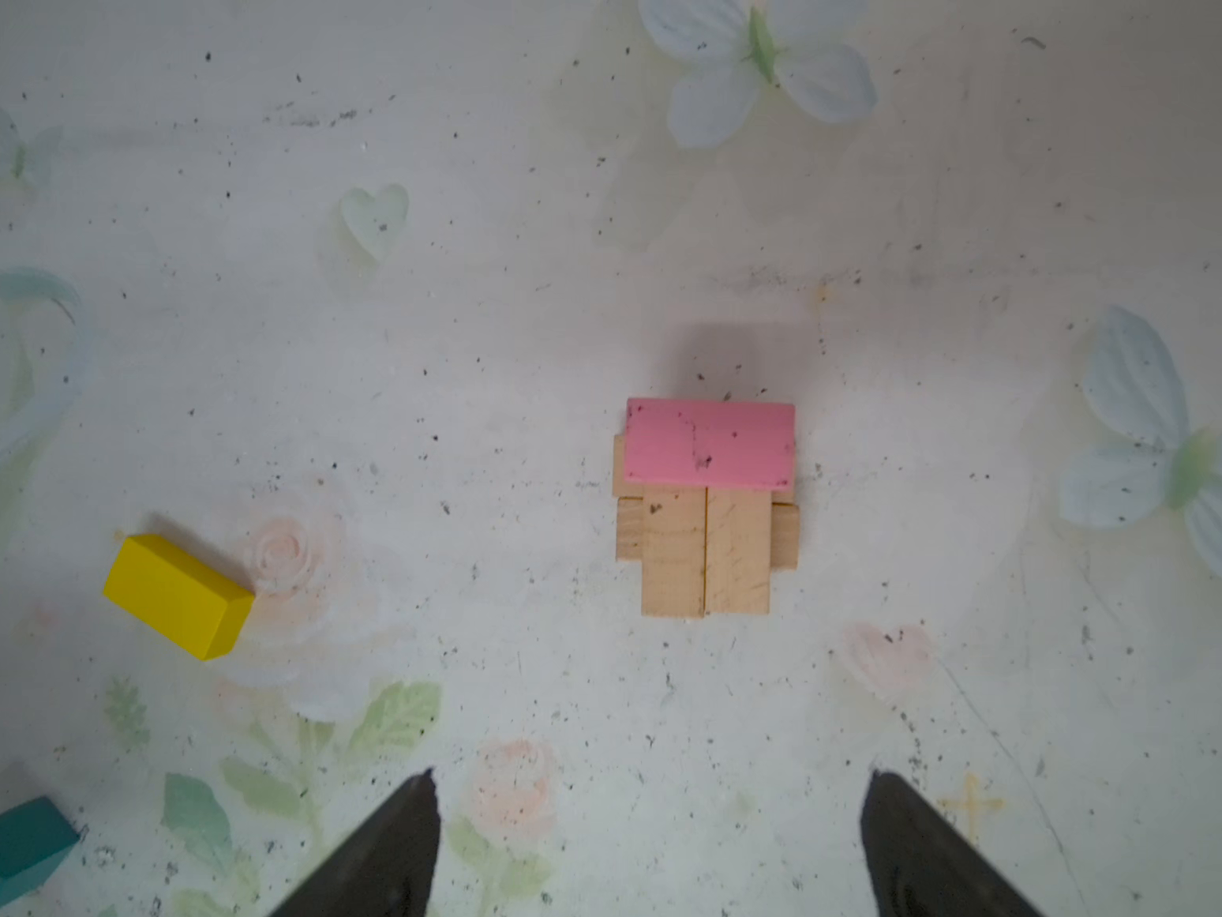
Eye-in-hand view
A crop window starts centred on the image; to move it farther from the yellow block @ x=163, y=587, should it slide left or right?
right
Starting above the yellow block @ x=163, y=587, does the gripper need to move right in the image to reach the pink block @ x=690, y=442?
yes
